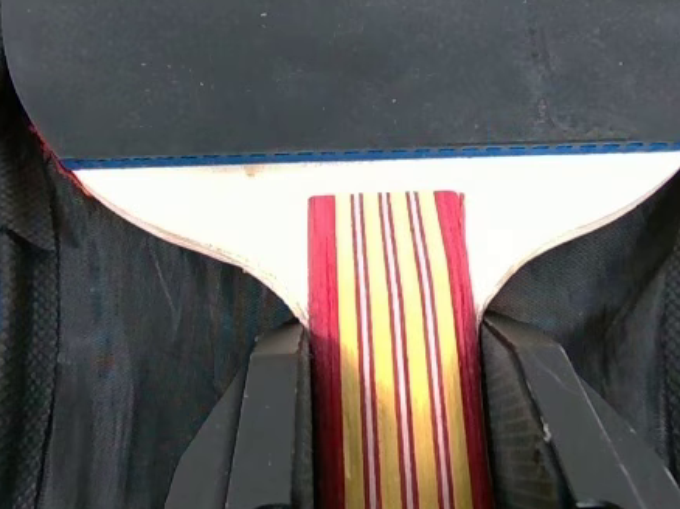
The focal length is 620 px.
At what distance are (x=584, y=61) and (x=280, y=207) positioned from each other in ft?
0.20

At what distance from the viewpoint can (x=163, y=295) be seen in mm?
112

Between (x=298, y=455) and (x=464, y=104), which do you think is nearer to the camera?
(x=298, y=455)

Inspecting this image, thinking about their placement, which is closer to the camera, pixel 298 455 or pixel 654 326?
pixel 298 455

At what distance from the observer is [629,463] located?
2.48 inches

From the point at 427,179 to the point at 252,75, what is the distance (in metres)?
0.04

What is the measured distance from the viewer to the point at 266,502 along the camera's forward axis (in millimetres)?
60

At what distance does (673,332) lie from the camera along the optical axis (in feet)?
0.37

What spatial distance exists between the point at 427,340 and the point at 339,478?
0.073 ft

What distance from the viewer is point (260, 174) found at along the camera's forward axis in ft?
0.34

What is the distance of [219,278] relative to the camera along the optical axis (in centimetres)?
10.7

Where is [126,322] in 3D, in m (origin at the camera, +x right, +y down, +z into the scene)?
(-0.040, 0.013, 0.115)

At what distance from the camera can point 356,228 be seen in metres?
0.10

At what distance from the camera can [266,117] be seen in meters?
0.11

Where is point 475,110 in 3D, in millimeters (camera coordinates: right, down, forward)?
(24, -25, 108)

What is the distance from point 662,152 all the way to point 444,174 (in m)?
0.04

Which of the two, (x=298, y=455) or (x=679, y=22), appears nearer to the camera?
(x=298, y=455)
